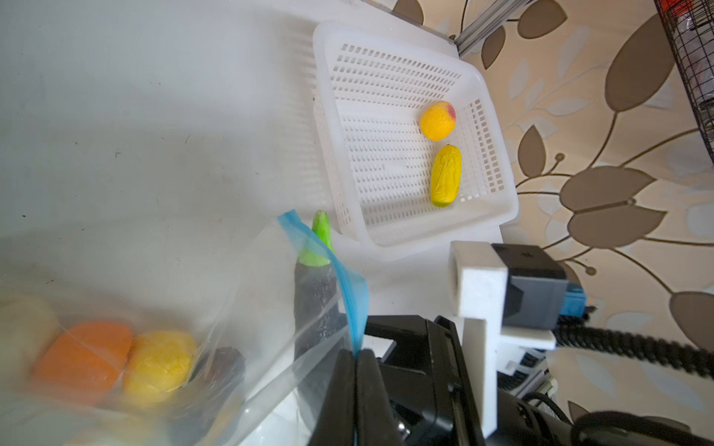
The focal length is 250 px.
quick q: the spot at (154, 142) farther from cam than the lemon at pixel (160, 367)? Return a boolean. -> True
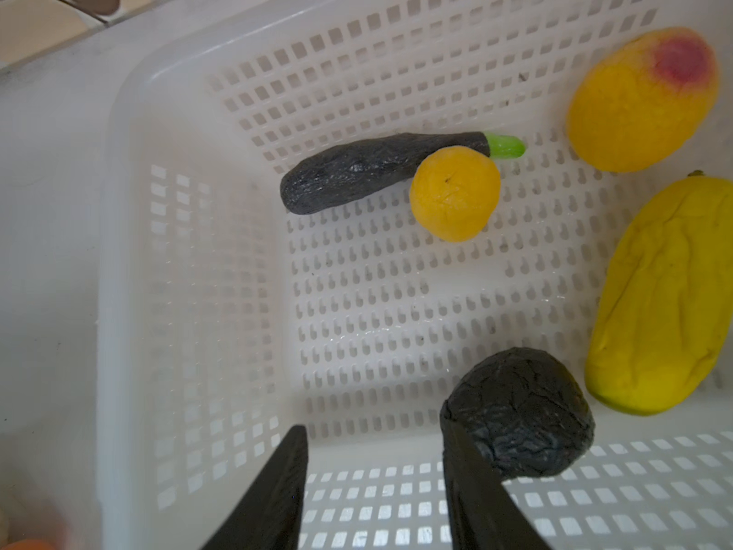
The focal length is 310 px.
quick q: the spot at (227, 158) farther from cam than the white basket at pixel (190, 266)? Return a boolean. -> True
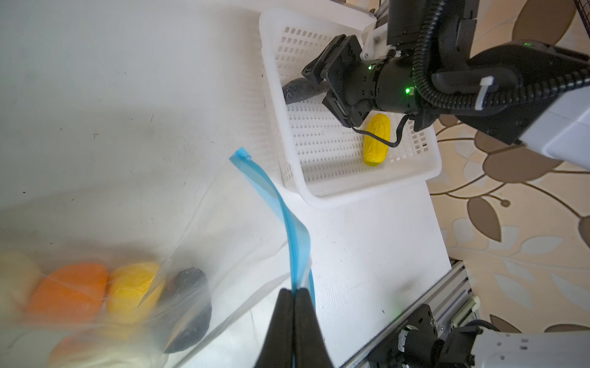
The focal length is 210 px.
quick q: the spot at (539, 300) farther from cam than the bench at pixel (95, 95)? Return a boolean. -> True
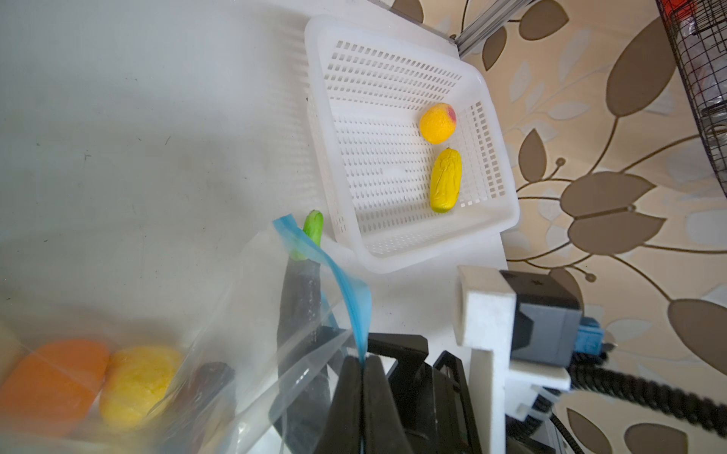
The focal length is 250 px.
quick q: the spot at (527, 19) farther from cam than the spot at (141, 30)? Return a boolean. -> True
